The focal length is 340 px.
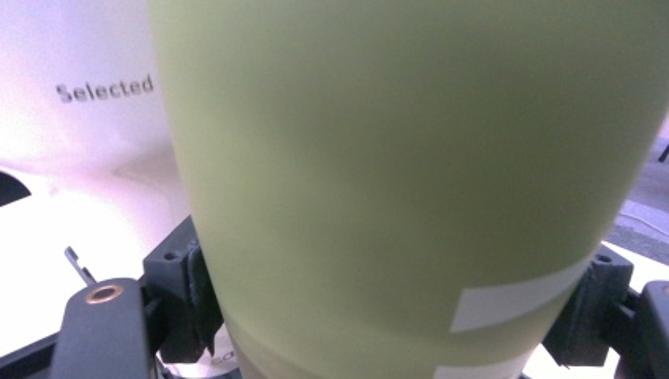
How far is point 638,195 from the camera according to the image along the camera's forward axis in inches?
58.72

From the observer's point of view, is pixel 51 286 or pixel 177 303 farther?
pixel 51 286

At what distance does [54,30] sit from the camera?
71mm

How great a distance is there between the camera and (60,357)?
0.048 m

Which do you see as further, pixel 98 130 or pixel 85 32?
pixel 98 130

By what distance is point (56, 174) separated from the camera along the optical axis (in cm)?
8.7

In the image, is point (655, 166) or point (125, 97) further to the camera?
point (655, 166)

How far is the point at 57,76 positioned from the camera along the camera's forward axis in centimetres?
7.6

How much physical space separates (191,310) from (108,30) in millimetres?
59

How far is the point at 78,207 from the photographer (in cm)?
8.8

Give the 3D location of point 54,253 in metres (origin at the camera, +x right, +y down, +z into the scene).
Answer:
(-0.262, 0.060, 0.319)

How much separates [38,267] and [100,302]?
338mm

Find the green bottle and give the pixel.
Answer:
(395, 172)

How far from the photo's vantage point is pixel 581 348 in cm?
7.0

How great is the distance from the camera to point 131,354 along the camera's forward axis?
0.162ft

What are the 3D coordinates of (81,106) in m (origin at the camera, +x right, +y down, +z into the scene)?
(-0.061, -0.020, 0.082)

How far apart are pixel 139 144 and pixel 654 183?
2095mm

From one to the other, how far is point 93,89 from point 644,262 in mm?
415
